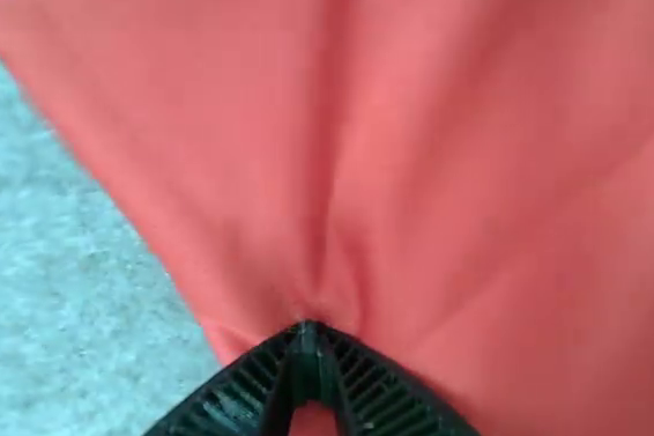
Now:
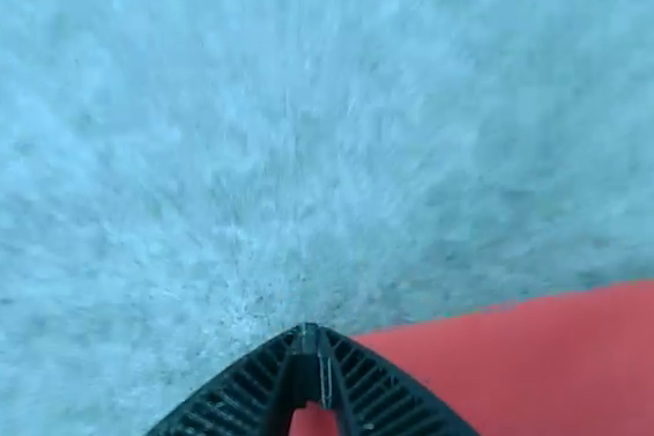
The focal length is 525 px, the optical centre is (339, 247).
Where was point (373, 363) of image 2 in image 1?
on the gripper
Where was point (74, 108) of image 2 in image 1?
out of view
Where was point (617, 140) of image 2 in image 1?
out of view
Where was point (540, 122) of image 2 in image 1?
out of view
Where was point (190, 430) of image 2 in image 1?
on the gripper
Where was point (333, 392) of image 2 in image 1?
on the gripper
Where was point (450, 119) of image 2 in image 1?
out of view
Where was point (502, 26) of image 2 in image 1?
out of view
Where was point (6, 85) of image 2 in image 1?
out of view
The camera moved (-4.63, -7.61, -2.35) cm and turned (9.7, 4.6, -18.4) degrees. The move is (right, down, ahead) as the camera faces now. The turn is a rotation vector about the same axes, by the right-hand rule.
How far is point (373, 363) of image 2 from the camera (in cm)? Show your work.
Match in image 1: it moves with the camera, so can't triangulate
Depth by eye ≈ 10.9 cm
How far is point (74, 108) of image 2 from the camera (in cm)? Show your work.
Match in image 1: out of view, so can't triangulate
Depth by eye ≈ 14.8 cm
